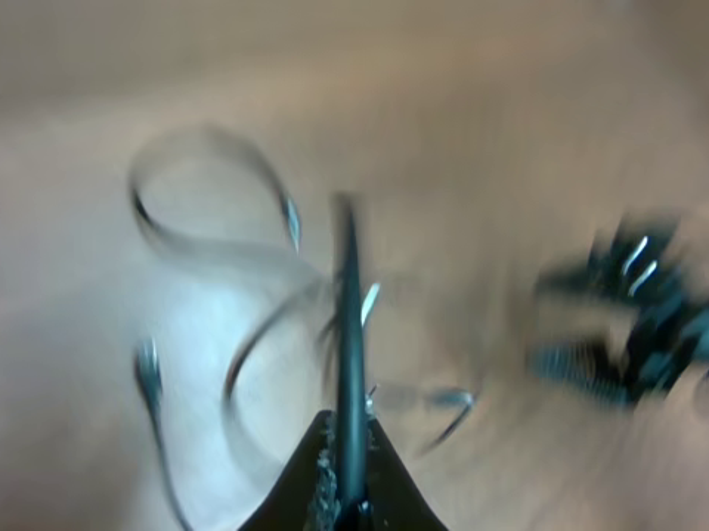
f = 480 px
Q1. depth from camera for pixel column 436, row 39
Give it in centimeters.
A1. 59.6 centimeters

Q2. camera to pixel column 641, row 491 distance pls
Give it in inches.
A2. 21.2 inches

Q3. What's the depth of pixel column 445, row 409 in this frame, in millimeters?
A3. 471 millimeters

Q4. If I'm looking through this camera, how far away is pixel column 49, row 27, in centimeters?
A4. 41.6 centimeters

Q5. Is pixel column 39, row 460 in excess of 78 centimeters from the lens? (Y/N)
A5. N

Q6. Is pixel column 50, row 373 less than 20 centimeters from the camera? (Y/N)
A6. N

